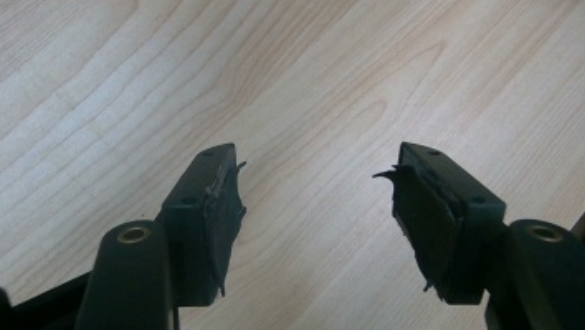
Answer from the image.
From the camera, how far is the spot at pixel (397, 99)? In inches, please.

I'd say 8 in.

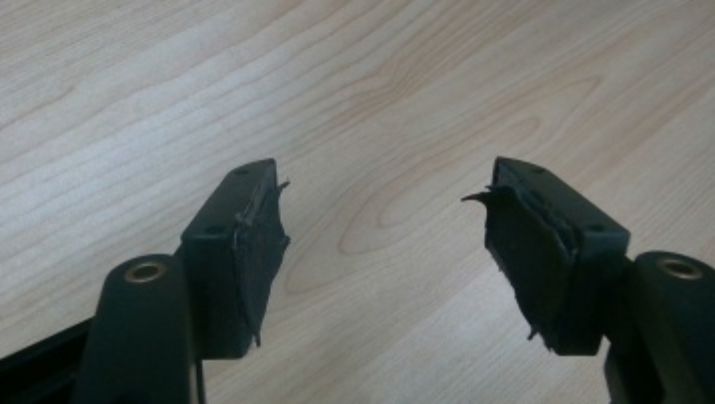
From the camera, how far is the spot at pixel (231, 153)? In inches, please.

I'd say 8 in.

